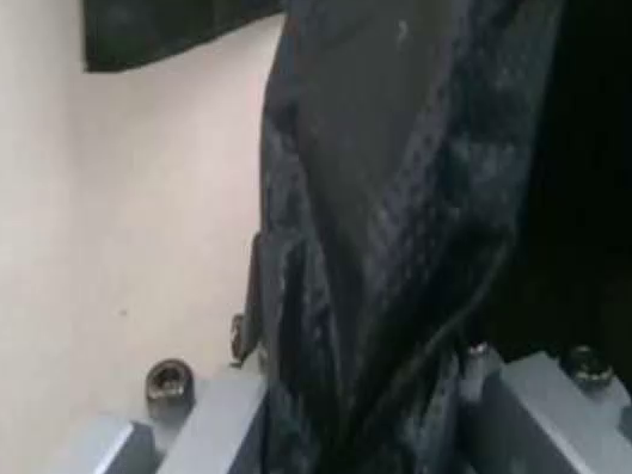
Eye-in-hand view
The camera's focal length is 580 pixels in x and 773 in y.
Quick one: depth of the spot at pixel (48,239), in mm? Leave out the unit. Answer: 413
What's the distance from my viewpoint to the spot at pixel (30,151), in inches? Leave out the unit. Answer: 15.1
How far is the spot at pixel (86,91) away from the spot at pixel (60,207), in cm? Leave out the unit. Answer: 6.8
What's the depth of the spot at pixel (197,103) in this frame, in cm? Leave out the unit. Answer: 41.7
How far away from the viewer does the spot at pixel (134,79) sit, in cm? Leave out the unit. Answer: 39.2
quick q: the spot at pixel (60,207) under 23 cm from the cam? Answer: no
